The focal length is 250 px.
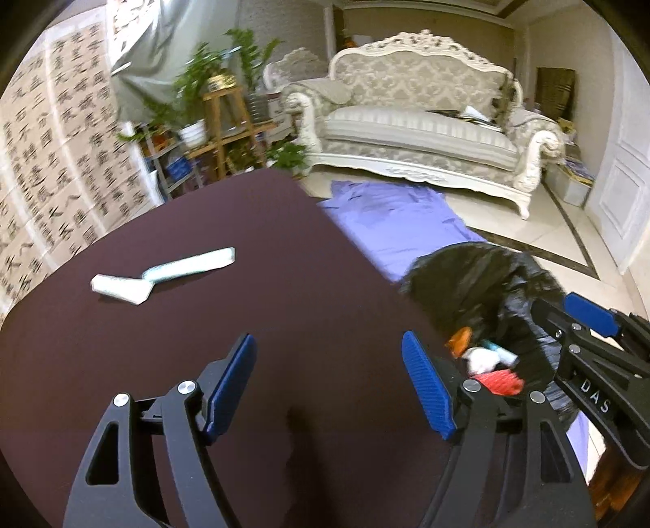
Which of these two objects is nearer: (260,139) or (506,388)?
(506,388)

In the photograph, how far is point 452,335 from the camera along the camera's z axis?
0.349 m

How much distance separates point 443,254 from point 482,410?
0.855 feet

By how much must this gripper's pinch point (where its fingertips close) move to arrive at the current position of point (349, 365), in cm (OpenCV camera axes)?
(1.3, 1.8, 0.7)

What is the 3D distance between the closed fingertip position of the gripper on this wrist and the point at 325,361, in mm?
19

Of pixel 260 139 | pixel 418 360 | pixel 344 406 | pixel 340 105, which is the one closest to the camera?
pixel 418 360

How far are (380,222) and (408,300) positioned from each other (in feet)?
3.746

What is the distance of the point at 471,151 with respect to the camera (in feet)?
3.705

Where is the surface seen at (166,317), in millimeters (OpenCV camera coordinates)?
(-131, 35, 168)

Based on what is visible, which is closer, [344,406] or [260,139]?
[344,406]

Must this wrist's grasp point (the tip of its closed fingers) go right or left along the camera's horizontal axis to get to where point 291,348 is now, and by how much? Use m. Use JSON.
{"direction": "left", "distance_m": 0.023}

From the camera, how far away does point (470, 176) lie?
4.139 feet

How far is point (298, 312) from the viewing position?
0.166 meters

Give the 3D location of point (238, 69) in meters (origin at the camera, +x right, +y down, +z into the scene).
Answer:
(-0.486, -1.106, 0.945)

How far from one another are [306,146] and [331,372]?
1687mm

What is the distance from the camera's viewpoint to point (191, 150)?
3.465 feet

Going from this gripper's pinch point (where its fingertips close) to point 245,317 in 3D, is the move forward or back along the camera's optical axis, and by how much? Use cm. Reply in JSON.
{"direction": "forward", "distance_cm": 3.6}

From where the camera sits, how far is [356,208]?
1.360 meters

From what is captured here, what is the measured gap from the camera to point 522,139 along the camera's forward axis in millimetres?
965

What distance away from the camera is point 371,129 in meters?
1.300

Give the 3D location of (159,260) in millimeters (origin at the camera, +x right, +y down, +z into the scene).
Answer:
(-178, -14, 219)

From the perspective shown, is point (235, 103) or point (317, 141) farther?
point (317, 141)

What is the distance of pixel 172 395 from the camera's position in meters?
0.064

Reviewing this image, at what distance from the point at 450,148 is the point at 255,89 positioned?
117.3 centimetres

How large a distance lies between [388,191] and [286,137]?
63.21 inches

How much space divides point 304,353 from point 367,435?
6.1cm

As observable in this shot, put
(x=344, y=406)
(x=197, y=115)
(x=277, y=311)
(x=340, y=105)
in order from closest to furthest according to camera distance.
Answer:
1. (x=344, y=406)
2. (x=277, y=311)
3. (x=197, y=115)
4. (x=340, y=105)
